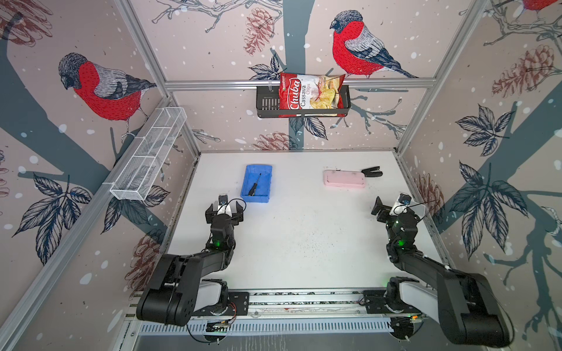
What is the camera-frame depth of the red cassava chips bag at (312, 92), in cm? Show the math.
Opposite edges: (312, 74), (312, 109)
Actual size ≈ 13.7 cm
Size in pixels = 109 − 74 = 35 px
Focal length ≈ 210 px
Depth = focal length × actual size ÷ size in pixels = 210 × 13.7 ÷ 35 = 82.2 cm
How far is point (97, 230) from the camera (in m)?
0.652
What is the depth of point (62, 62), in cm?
54.6
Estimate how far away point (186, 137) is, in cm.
115.5
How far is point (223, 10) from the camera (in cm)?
76.9
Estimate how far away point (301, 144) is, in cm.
124.7
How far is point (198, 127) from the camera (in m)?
1.152
